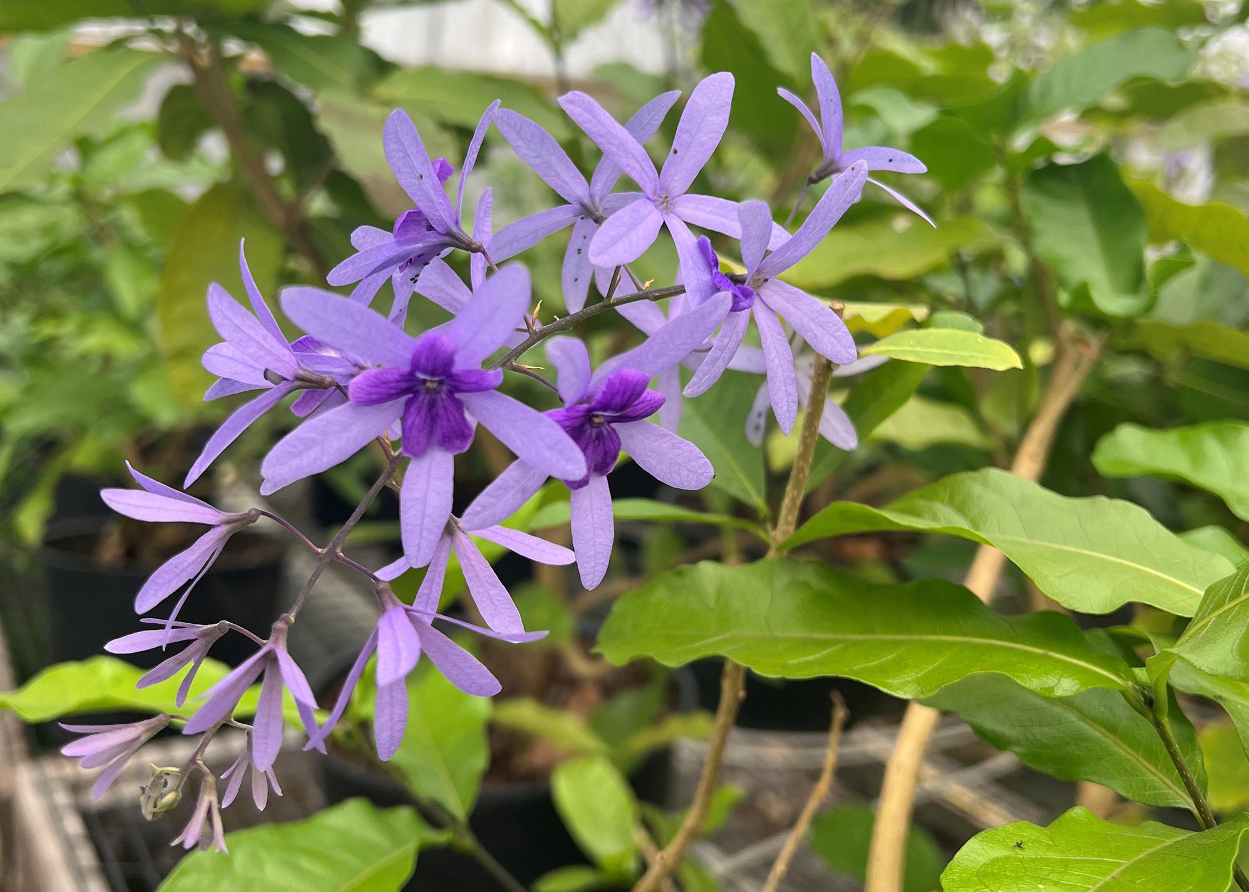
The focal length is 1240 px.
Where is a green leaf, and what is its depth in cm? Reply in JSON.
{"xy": [848, 631], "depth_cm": 23.2}
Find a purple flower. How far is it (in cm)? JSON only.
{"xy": [420, 400], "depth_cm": 16.5}
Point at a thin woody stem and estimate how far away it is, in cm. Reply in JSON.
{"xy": [734, 668], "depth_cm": 24.4}
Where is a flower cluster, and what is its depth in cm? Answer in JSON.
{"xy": [465, 395], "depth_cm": 16.5}
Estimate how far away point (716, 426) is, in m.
0.277
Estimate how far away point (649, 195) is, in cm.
18.2
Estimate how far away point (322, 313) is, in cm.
15.7
